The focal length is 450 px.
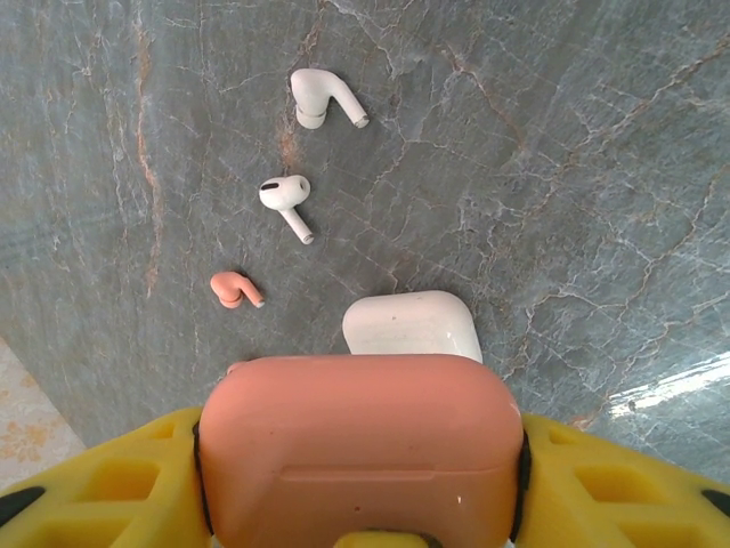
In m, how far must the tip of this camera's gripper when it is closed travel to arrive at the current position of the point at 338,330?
0.136

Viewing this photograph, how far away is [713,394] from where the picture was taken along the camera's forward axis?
0.478 feet

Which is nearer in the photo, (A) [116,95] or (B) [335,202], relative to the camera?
(B) [335,202]

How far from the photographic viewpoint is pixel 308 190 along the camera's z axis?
19.9 centimetres

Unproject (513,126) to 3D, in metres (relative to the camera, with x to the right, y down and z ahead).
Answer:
(0.048, -0.048, 0.147)

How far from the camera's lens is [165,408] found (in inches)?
14.80

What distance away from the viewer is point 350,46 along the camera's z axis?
0.543 feet

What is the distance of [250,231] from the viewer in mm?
234

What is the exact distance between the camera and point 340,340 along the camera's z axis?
230 millimetres

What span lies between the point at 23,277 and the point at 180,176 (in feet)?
1.012

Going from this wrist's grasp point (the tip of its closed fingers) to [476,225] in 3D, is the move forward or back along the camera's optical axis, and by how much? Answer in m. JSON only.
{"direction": "forward", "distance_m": 0.073}

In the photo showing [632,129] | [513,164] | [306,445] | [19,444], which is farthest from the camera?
[19,444]

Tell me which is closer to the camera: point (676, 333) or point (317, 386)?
point (317, 386)

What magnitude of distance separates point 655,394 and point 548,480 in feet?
0.390

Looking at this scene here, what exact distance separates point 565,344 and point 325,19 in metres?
0.151

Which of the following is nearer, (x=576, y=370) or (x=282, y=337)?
(x=576, y=370)

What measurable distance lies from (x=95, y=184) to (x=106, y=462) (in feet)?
0.932

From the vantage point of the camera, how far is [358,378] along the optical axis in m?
0.074

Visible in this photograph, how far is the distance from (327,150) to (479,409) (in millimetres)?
142

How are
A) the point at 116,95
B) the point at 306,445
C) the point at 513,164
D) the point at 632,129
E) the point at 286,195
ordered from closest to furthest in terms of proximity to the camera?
1. the point at 306,445
2. the point at 632,129
3. the point at 513,164
4. the point at 286,195
5. the point at 116,95

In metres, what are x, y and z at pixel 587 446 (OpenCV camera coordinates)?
(0.037, 0.030, 0.075)

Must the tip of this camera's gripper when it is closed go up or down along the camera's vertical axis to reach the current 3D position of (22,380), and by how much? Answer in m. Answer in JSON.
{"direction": "down", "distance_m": 0.117}

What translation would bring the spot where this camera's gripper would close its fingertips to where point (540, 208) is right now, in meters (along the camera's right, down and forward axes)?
(0.058, -0.056, 0.059)

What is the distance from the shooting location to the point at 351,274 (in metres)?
0.209

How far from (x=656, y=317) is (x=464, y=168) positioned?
8.1cm

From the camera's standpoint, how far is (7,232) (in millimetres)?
413

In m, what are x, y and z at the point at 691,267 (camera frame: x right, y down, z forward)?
(0.099, -0.001, 0.135)
